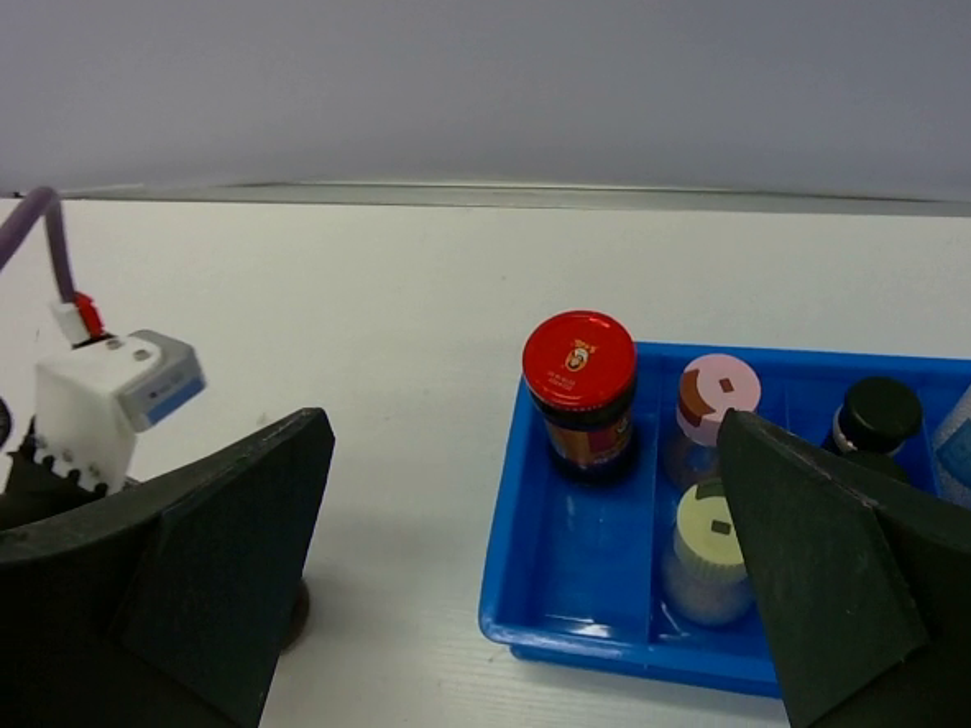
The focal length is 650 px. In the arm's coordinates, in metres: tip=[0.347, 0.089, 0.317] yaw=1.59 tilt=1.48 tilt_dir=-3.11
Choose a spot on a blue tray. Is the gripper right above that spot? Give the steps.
Blue tray: pixel (570, 584)
Going straight down, the gripper lands at: (586, 631)
Offset right in the picture ≈ -0.013 m
Offset up in the picture ≈ 0.044 m
Picture right, in the arm's axes = (cos(yaw), sin(yaw)) = (cos(1.59), sin(1.59)) = (-0.019, 1.000)
Picture up, in the arm's axes = (-sin(yaw), cos(yaw)) = (-1.000, -0.019)
Move = offset right × picture right + offset up × picture up = -0.013 × (-0.019, 1.000) + 0.044 × (-1.000, -0.019) = (-0.044, -0.014) m
Goal = tip + move = (0.347, 0.089) + (-0.044, -0.014) = (0.303, 0.075) m
Length of the move = √((-0.044)² + (-0.014)²) = 0.046 m
Lined up (within 0.02 m)? 0.046 ≥ 0.02, so no
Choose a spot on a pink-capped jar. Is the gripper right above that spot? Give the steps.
Pink-capped jar: pixel (717, 383)
Going straight down, the gripper lands at: (586, 631)
Offset right in the picture ≈ 0.084 m
Offset up in the picture ≈ 0.126 m
Picture right, in the arm's axes = (cos(yaw), sin(yaw)) = (cos(1.59), sin(1.59)) = (-0.019, 1.000)
Picture up, in the arm's axes = (-sin(yaw), cos(yaw)) = (-1.000, -0.019)
Move = offset right × picture right + offset up × picture up = 0.084 × (-0.019, 1.000) + 0.126 × (-1.000, -0.019) = (-0.128, 0.082) m
Goal = tip + move = (0.347, 0.089) + (-0.128, 0.082) = (0.219, 0.171) m
Length of the move = √((-0.128)² + 0.082²) = 0.152 m
Lined up (within 0.02 m)? 0.152 ≥ 0.02, so no
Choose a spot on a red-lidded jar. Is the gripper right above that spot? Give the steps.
Red-lidded jar: pixel (579, 359)
Going straight down, the gripper lands at: (586, 631)
Offset right in the picture ≈ 0.006 m
Offset up in the picture ≈ 0.134 m
Picture right, in the arm's axes = (cos(yaw), sin(yaw)) = (cos(1.59), sin(1.59)) = (-0.019, 1.000)
Picture up, in the arm's axes = (-sin(yaw), cos(yaw)) = (-1.000, -0.019)
Move = offset right × picture right + offset up × picture up = 0.006 × (-0.019, 1.000) + 0.134 × (-1.000, -0.019) = (-0.134, 0.003) m
Goal = tip + move = (0.347, 0.089) + (-0.134, 0.003) = (0.213, 0.092) m
Length of the move = √((-0.134)² + 0.003²) = 0.134 m
Lined up (within 0.02 m)? 0.134 ≥ 0.02, so no
